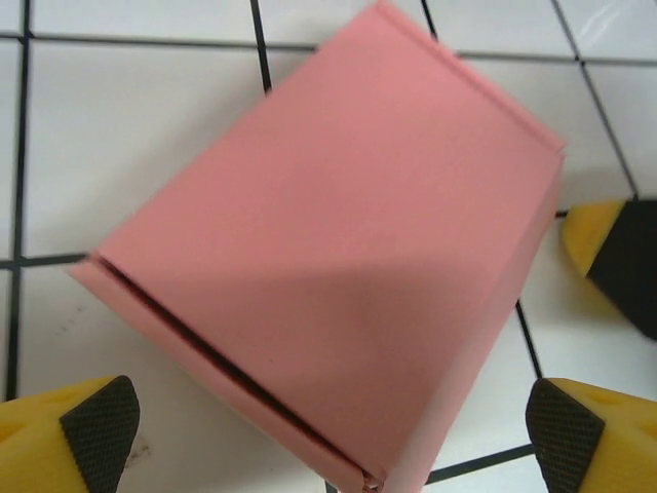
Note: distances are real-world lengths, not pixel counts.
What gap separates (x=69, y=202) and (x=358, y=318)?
0.120 metres

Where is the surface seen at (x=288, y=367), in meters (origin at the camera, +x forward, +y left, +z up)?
(0.110, 0.010, -0.032)

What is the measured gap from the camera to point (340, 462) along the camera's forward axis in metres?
0.104

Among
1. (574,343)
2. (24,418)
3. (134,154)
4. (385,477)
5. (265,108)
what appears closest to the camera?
(24,418)

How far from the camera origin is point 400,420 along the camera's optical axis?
0.363ft

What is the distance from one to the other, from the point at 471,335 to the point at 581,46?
0.235m

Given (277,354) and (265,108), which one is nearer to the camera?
(277,354)

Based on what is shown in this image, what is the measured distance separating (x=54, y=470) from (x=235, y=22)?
0.652 ft

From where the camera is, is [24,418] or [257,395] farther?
[257,395]

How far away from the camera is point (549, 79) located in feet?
0.788

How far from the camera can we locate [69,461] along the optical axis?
0.237 ft

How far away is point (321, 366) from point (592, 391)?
63 millimetres

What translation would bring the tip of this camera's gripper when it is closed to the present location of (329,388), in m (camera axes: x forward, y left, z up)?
(0.016, 0.001, -0.004)

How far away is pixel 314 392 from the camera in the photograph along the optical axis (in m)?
0.109

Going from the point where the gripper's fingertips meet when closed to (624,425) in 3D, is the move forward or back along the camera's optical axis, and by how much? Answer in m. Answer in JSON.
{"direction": "back", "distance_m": 0.025}

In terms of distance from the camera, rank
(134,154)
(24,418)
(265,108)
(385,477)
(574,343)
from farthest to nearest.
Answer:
(574,343) > (134,154) > (265,108) > (385,477) > (24,418)

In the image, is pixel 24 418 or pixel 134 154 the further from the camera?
pixel 134 154

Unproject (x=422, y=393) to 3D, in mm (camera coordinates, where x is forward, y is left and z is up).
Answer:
(115, -27, -41)

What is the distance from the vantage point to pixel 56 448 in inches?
2.73

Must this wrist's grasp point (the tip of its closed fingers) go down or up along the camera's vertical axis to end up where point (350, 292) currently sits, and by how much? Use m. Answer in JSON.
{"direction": "up", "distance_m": 0.021}

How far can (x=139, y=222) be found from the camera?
0.115 meters

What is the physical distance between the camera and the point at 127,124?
16.9cm

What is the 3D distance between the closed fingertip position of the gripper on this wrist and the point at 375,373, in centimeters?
2.4

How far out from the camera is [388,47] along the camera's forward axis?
158 millimetres

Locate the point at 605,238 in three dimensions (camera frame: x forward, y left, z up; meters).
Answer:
(0.168, -0.116, 0.004)

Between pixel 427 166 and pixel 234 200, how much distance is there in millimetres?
68

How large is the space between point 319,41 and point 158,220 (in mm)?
142
